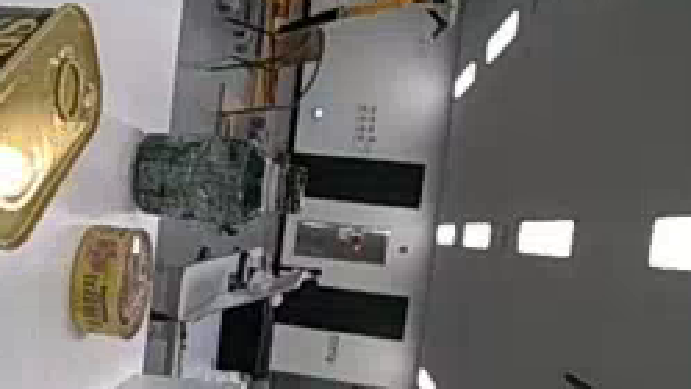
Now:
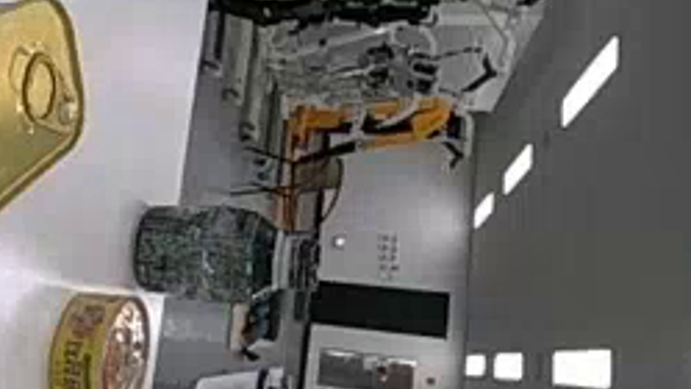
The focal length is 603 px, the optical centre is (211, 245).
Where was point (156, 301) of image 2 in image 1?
[154, 222]
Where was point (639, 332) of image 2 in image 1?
[602, 204]
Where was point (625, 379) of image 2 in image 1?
[583, 248]
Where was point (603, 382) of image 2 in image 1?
[563, 251]
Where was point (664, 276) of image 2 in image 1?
[632, 150]
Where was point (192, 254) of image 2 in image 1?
[188, 183]
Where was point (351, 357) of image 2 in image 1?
[326, 228]
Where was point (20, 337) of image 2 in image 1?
[47, 276]
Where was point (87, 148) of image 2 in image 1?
hidden
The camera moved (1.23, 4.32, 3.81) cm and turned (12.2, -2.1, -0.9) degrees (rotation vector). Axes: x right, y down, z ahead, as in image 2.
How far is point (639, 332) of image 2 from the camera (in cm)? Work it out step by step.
Match in image 1: (602, 204)
Lens distortion: small
Corrected for the turn = (602, 204) rotated by (-12.2, 2.1, 0.9) degrees = (638, 340)
Parallax in y = 340 - 332 = 8 px, too small to triangulate
Depth by eye: about 375.9 cm
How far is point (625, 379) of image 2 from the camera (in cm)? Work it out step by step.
Match in image 1: (583, 248)
Lens distortion: small
Corrected for the turn = (583, 248) rotated by (-12.2, 2.1, 0.9) degrees = (623, 387)
Parallax in y = 387 - 379 = 8 px, too small to triangulate
Depth by eye: about 387.6 cm
